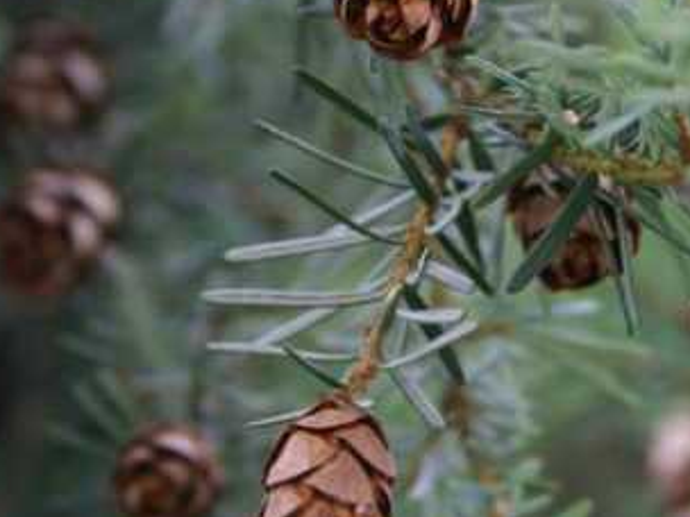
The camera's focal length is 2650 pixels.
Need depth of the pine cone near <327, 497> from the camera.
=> The camera is 0.278 meters from the pine cone near <327, 497>.
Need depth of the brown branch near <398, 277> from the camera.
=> The camera is 0.291 meters from the brown branch near <398, 277>.
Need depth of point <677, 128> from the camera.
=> The camera is 0.288 meters from point <677, 128>.
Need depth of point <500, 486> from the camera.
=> The camera is 0.339 meters from point <500, 486>.
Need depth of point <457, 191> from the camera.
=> The camera is 0.305 meters from point <457, 191>.
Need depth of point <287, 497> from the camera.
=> The camera is 0.280 meters from point <287, 497>.
